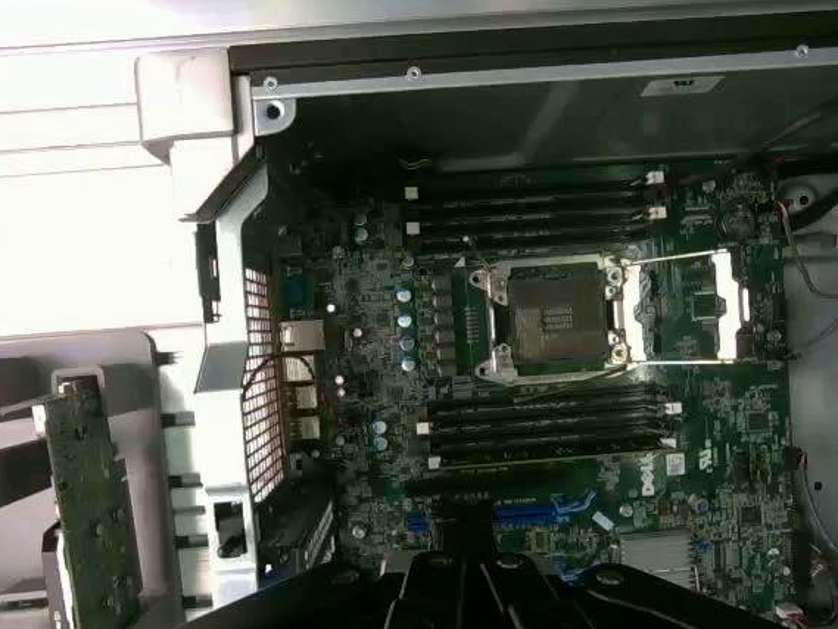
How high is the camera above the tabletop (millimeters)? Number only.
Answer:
369
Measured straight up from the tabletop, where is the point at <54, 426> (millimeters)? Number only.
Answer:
80
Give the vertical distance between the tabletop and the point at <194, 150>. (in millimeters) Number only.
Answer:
164
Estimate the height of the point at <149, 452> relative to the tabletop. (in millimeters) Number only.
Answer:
0
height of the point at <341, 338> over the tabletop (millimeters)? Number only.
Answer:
17
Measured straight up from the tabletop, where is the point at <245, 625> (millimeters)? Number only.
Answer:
285
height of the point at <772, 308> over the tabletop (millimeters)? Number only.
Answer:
16
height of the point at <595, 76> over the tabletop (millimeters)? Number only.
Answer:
164
